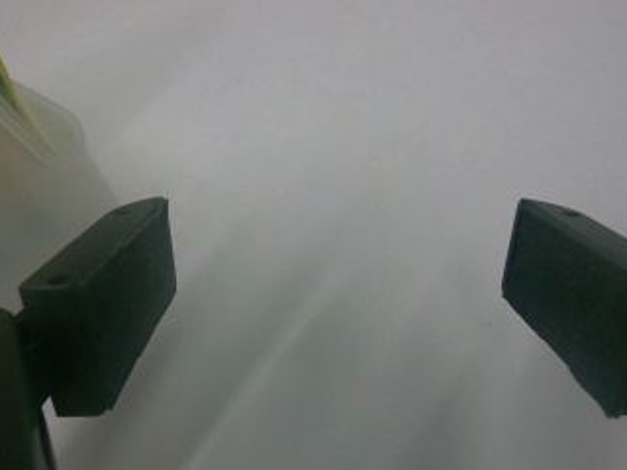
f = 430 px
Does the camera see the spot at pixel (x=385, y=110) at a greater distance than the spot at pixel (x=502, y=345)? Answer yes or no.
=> yes
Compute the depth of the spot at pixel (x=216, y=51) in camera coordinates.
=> 22.4 centimetres
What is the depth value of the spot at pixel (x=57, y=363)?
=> 6.8 centimetres
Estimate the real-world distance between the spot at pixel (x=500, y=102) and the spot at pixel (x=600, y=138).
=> 3.9 centimetres
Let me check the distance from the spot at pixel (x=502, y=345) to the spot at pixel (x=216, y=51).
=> 19.6 centimetres
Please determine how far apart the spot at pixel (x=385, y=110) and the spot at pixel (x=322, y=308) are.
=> 9.4 centimetres
